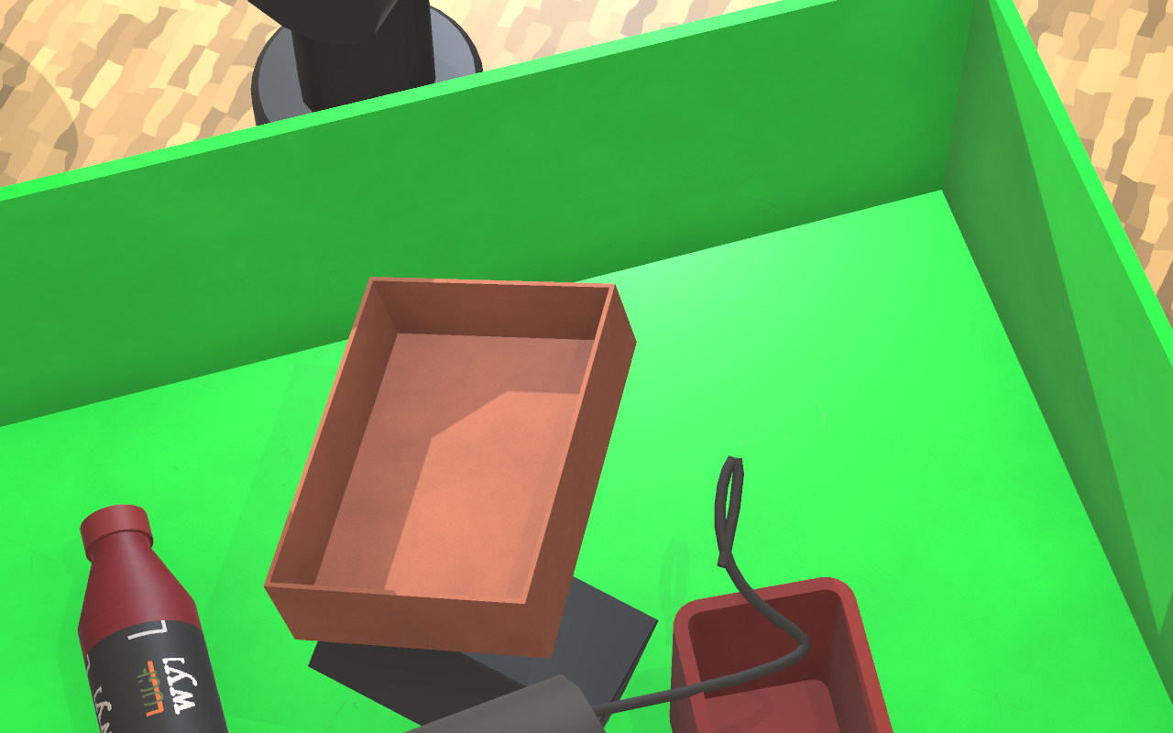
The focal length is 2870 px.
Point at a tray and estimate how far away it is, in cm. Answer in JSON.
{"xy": [454, 466], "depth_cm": 119.1}
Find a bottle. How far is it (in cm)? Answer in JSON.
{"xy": [142, 634], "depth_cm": 120.8}
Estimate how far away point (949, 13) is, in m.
1.272
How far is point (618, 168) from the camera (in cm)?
129.6
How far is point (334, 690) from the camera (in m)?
1.251
